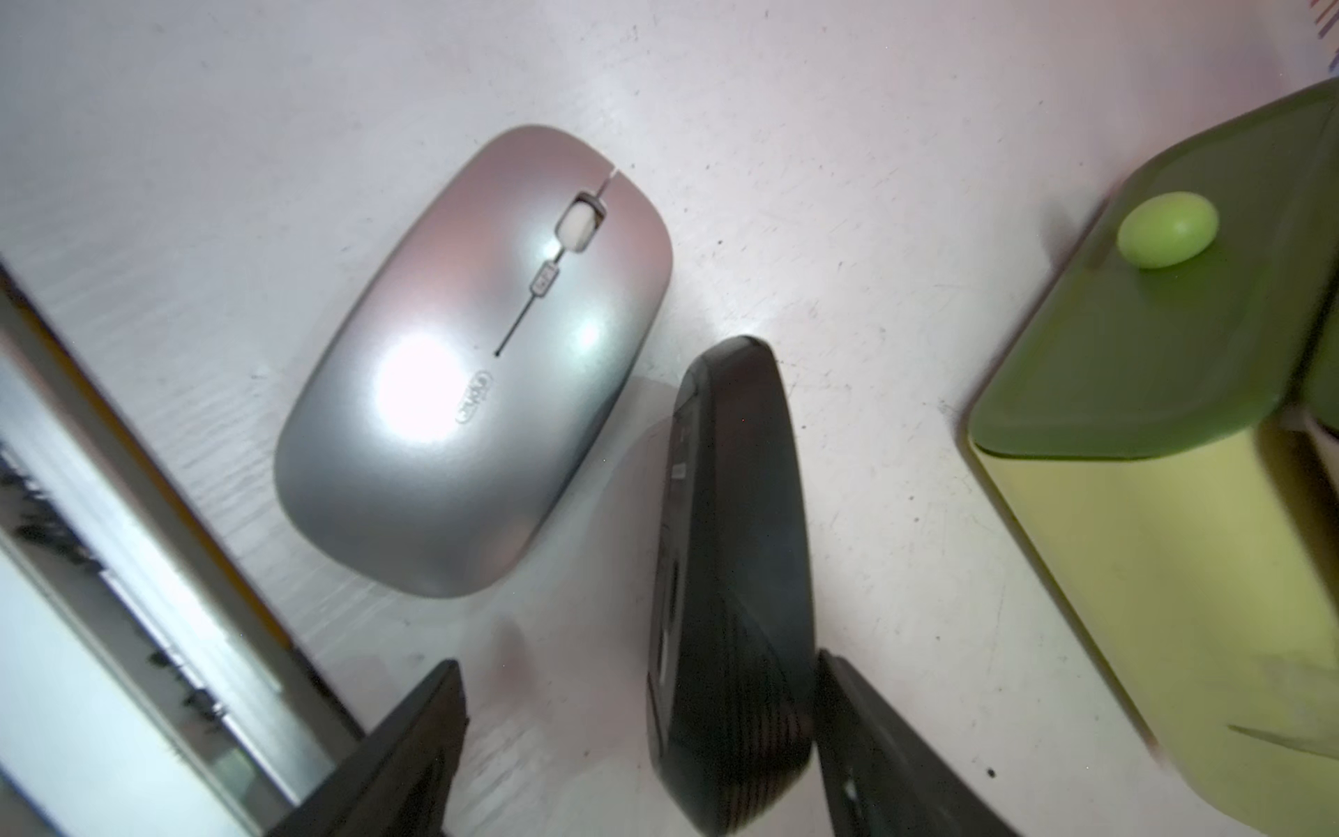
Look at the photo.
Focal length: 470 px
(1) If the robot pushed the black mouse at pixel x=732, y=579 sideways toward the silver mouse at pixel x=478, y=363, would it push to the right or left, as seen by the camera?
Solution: left
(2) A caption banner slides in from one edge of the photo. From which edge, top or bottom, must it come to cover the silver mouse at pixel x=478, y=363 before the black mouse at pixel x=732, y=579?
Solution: top
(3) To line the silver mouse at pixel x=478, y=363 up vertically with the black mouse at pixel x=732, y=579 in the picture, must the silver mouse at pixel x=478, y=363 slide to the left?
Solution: no
